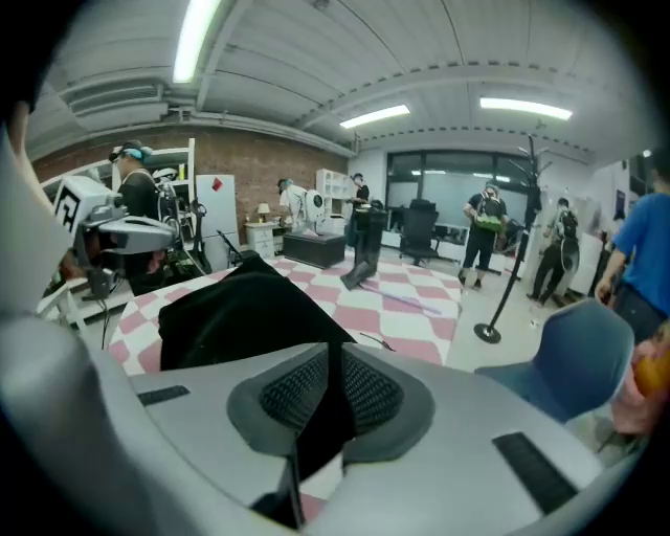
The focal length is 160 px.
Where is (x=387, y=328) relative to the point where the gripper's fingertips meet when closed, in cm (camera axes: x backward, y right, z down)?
(-14.4, 9.9, 5.1)

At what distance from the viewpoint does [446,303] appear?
0.31 meters

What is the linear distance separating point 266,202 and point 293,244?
2816 millimetres

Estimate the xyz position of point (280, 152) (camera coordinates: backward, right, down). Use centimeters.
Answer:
(-269.3, -107.3, -230.4)

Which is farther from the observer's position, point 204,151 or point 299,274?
point 204,151

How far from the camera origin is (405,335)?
0.23m

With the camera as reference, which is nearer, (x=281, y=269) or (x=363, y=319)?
(x=363, y=319)

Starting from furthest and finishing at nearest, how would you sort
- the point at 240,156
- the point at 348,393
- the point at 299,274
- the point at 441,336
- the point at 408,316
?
the point at 240,156 > the point at 299,274 > the point at 408,316 > the point at 441,336 > the point at 348,393

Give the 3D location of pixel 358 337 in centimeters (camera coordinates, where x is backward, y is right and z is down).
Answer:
(-23.3, 3.9, 11.1)

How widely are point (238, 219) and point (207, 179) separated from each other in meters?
0.98

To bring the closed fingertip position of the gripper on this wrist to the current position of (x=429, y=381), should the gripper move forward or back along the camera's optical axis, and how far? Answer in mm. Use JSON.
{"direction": "back", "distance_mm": 54}

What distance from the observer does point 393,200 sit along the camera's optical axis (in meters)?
3.87

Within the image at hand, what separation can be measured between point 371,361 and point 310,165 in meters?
4.01

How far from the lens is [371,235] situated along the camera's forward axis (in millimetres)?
391

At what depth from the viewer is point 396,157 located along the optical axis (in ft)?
11.40

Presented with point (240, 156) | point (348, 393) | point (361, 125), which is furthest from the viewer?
point (361, 125)

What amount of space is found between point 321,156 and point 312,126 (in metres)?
0.79

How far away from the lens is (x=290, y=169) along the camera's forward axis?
9.717 ft

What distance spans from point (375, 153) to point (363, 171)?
22.21 inches

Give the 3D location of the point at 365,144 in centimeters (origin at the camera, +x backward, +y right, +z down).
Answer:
(-356.2, 86.6, -324.2)

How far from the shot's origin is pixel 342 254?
22.24 inches

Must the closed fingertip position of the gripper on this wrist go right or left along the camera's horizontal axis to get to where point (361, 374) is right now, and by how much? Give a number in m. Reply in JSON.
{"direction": "right", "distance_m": 0.024}

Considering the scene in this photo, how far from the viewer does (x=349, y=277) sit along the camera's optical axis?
1.312 feet

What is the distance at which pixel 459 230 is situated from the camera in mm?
2877

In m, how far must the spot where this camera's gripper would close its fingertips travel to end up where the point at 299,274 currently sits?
0.36

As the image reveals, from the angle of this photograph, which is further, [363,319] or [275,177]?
[275,177]

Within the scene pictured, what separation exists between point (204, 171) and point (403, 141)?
418.7cm
